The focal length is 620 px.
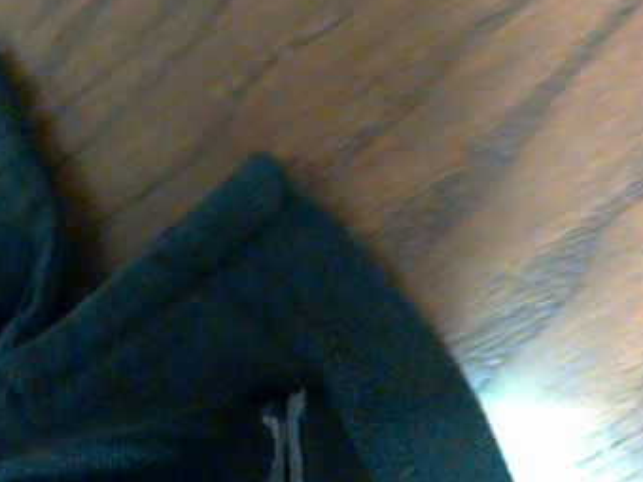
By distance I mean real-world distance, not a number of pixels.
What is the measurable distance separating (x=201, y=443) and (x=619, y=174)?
0.075 m

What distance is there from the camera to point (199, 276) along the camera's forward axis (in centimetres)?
9.3

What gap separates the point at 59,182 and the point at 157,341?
0.094 feet

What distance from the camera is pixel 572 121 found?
0.090 m

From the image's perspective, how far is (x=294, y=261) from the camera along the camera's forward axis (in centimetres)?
9.3

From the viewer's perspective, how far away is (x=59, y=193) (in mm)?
92

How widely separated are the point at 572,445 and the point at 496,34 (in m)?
0.065

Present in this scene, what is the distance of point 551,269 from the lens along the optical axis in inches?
3.75

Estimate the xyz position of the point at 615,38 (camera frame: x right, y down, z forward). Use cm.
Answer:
(4.2, -2.9, 8.8)

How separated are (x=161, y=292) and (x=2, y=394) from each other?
0.030 meters

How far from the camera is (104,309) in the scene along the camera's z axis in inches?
3.64

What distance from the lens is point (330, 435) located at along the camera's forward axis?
0.076m

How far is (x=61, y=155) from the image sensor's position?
91 millimetres

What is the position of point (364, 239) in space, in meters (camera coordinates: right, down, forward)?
(0.006, 0.000, 0.094)

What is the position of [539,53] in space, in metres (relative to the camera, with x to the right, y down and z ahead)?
(0.031, -0.027, 0.088)

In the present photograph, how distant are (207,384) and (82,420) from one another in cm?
2.1

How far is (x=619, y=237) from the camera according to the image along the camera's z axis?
0.309 ft
